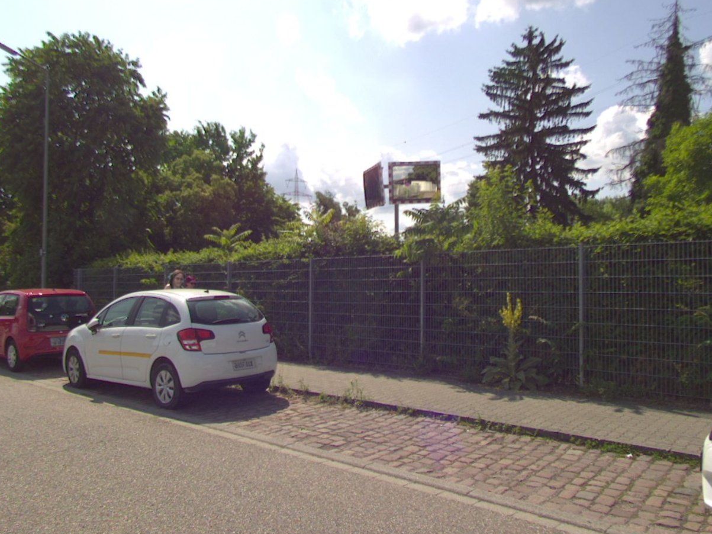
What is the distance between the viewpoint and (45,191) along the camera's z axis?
1874cm

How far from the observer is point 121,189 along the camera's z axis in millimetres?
22488

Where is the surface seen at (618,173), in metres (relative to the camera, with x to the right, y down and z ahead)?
(15.12, -5.22, 34.85)

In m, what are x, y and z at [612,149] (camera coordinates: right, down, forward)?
(14.17, -6.31, 33.42)

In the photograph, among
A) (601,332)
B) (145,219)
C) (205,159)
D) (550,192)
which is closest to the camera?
(601,332)

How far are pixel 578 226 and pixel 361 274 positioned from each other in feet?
12.9

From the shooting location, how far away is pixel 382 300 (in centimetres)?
1059

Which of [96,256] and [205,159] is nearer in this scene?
[96,256]

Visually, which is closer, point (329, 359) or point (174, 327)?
point (174, 327)

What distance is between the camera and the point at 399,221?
10855mm

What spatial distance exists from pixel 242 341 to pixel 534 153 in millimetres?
40397

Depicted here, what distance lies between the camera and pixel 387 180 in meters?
10.4

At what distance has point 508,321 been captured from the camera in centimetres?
846

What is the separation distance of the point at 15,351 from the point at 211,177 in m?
18.1

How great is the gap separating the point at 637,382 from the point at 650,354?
442mm

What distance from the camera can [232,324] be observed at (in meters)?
7.71

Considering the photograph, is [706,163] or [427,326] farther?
[706,163]

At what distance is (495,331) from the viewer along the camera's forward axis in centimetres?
895

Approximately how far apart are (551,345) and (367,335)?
10.6 ft

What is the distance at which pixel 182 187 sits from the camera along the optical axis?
89.9ft

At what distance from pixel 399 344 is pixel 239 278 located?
4.73m

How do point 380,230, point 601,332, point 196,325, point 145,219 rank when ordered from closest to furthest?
point 196,325 < point 601,332 < point 380,230 < point 145,219

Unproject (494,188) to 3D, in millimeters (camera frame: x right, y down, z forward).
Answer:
(2342, -1293, 10164)
